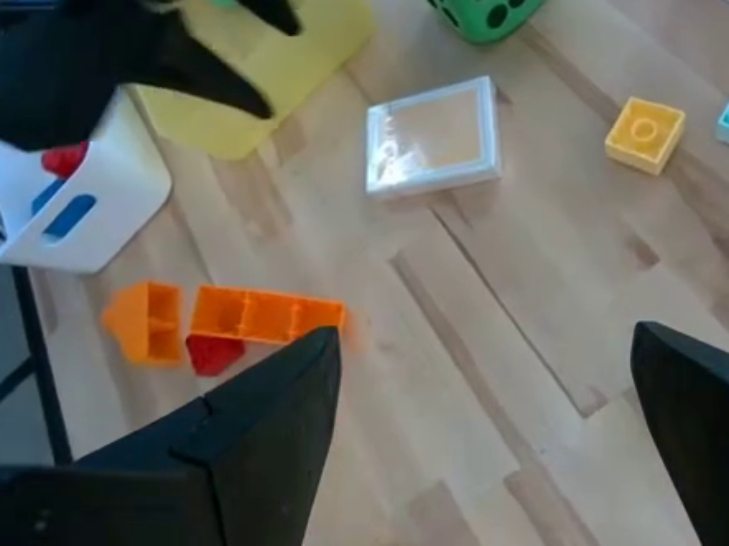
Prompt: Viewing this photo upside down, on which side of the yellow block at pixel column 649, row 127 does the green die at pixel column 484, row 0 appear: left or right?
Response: right

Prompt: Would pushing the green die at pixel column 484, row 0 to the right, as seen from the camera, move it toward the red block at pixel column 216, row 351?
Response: no

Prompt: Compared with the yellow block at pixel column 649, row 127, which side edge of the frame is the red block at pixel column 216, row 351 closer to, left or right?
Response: left

